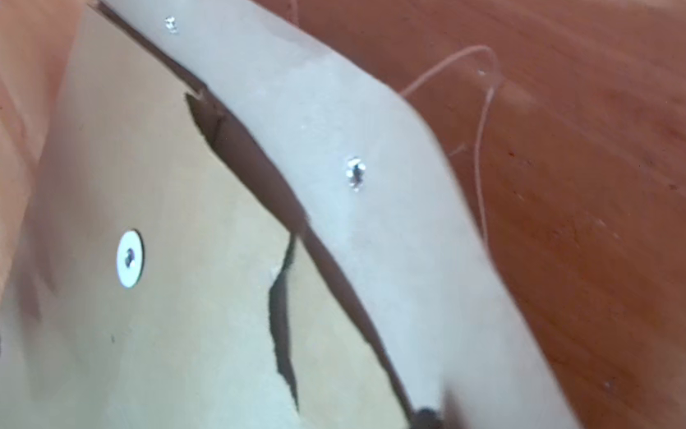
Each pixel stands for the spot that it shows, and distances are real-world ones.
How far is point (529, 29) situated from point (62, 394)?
30.3 cm

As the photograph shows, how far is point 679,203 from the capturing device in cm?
11.8

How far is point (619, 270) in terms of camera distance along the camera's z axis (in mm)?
130

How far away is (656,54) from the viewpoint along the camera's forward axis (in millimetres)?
121

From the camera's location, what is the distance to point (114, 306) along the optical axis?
1.016 feet

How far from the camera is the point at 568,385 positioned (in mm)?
141

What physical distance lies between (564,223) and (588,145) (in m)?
0.021

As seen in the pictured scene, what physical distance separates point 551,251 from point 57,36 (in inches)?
13.92

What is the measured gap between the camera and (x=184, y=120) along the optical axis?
10.50 inches

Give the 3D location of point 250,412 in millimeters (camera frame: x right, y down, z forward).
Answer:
(-30, 66, 232)

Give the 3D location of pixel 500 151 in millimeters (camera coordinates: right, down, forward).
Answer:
(46, -17, 154)

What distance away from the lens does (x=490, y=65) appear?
0.157 m

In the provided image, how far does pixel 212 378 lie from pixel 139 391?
0.184ft

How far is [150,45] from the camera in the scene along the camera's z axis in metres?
0.296

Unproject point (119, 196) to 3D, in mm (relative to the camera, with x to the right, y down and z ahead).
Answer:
(-105, -12, 311)

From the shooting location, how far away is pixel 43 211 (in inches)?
14.77

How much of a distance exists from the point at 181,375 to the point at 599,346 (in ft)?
0.609

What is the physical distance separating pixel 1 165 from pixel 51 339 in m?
0.144
